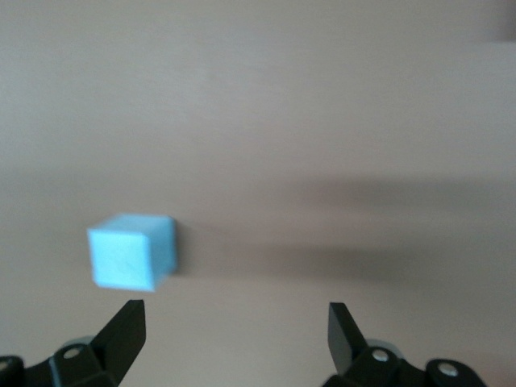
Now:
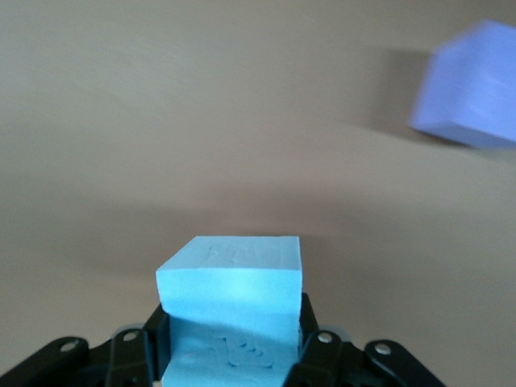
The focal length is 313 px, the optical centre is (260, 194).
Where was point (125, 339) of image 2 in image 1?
on the gripper
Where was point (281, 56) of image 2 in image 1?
out of view
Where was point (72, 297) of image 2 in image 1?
[257, 238]
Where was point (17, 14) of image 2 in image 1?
[189, 18]
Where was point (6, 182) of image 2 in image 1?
[195, 153]
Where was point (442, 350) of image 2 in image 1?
out of view
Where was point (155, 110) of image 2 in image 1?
[306, 67]
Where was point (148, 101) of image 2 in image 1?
[300, 62]
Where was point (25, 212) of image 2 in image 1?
[211, 174]
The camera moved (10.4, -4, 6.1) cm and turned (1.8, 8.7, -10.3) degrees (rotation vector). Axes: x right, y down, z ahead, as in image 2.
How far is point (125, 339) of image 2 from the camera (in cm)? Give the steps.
Match in image 1: it moves with the camera, so can't triangulate
Depth ~ 11.3 cm
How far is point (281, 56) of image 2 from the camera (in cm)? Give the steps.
Match in image 1: out of view, so can't triangulate
Depth ~ 24.3 cm
